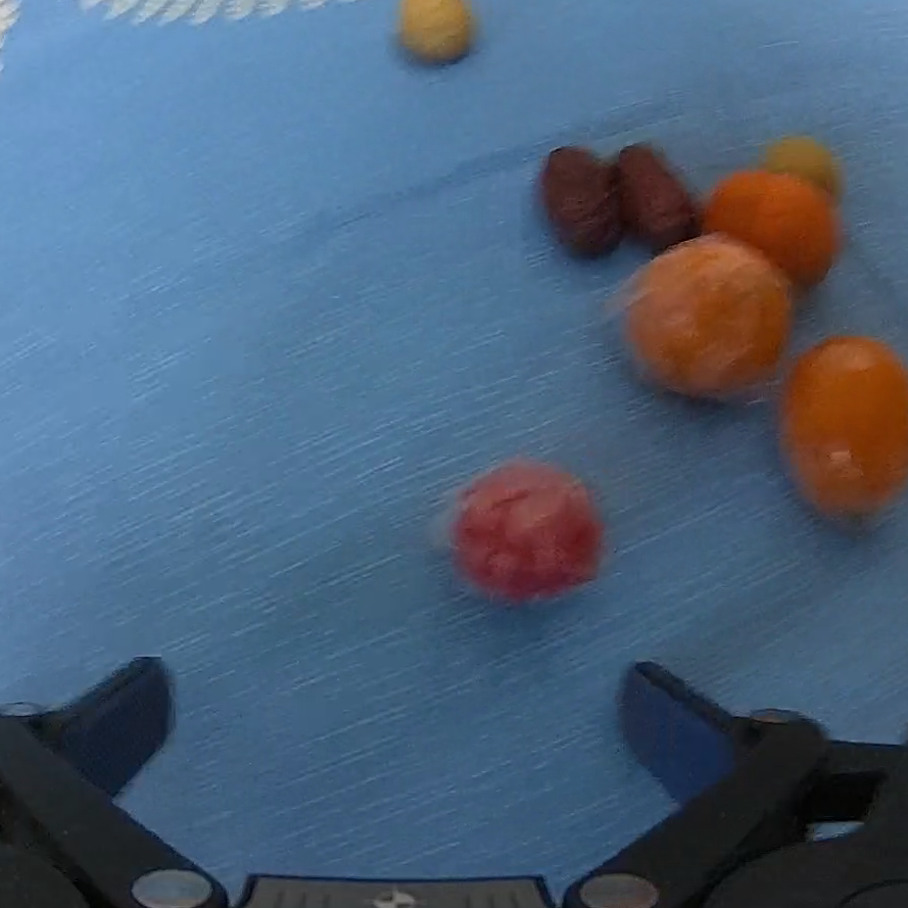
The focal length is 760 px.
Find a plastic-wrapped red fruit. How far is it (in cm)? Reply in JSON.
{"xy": [527, 533], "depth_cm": 14.9}
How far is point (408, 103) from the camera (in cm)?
23.0
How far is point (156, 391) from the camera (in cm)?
20.5
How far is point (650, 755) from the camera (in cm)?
12.7
